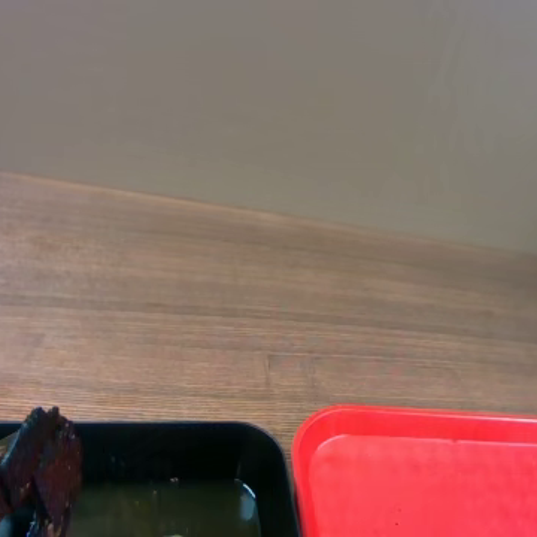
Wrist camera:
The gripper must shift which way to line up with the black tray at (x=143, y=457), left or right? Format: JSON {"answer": "left"}
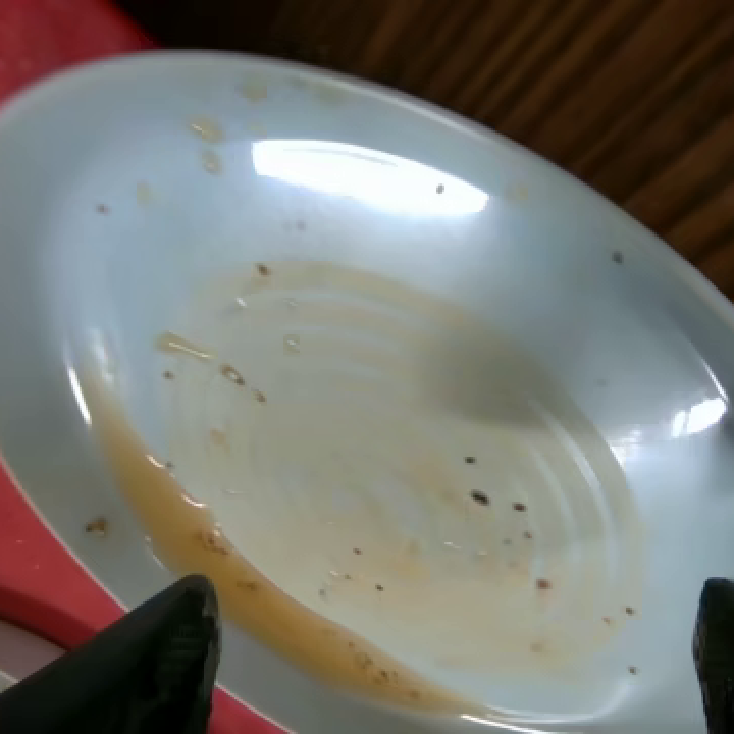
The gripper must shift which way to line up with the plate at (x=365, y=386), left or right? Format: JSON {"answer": "left"}
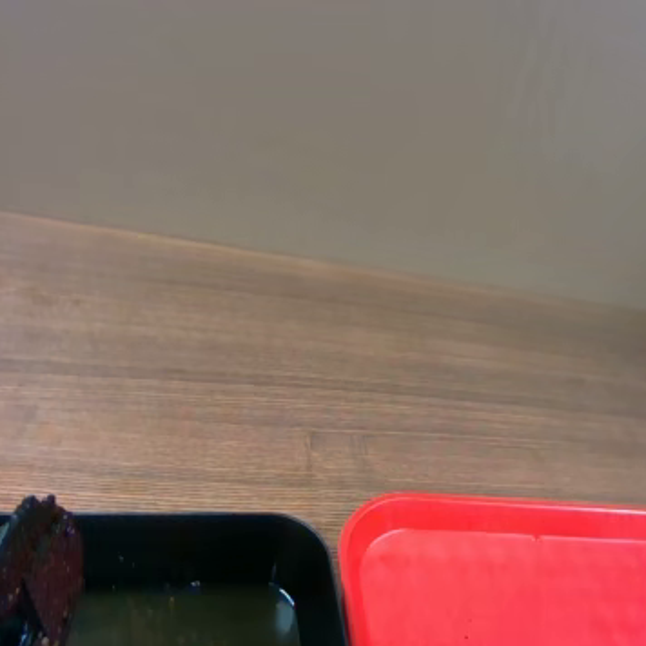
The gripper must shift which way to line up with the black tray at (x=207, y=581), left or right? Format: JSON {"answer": "left"}
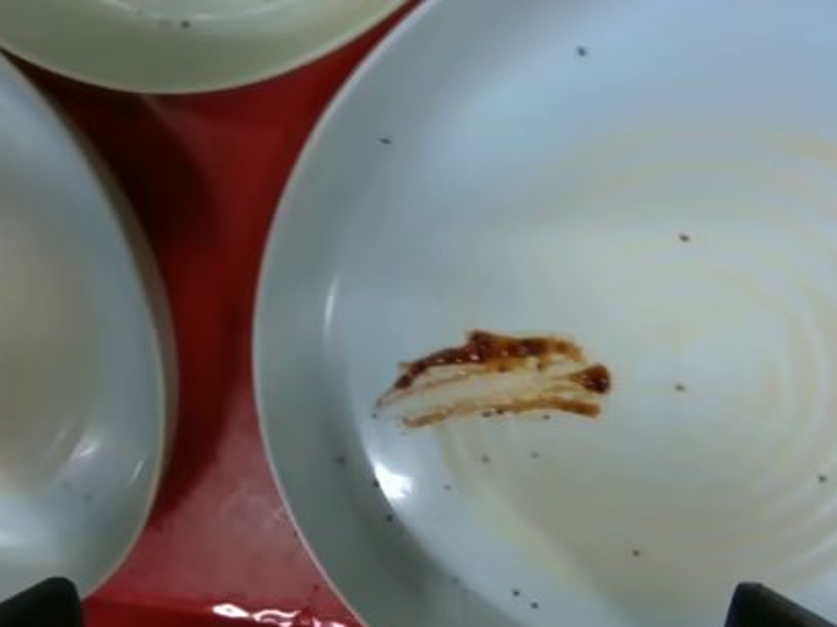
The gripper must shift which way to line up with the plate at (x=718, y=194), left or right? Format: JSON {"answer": "right"}
